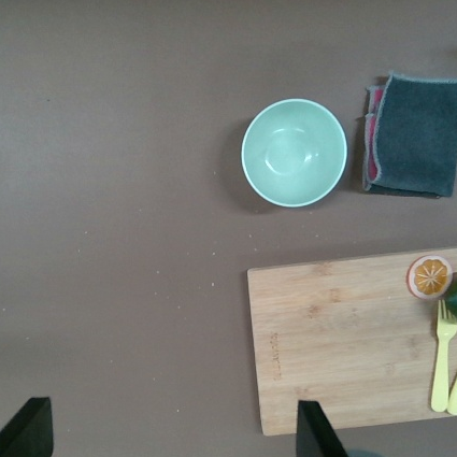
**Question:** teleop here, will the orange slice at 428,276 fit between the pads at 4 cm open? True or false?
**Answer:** false

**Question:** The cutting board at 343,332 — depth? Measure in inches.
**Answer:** It's roughly 21.6 in from the lens.

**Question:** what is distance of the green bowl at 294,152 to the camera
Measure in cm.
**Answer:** Approximately 50.8 cm.

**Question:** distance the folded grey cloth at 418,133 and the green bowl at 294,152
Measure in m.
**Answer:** approx 0.151 m

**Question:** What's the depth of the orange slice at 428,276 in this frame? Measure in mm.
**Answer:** Close to 530 mm.

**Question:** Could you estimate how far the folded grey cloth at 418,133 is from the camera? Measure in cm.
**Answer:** 49.8 cm.

